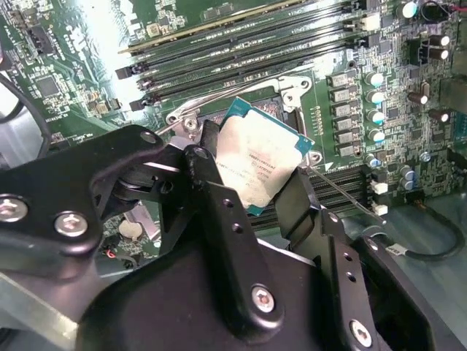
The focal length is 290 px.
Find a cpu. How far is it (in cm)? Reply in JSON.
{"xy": [259, 164], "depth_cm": 14.5}
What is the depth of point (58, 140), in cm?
21.5
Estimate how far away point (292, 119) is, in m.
0.206
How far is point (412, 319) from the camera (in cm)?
8.6
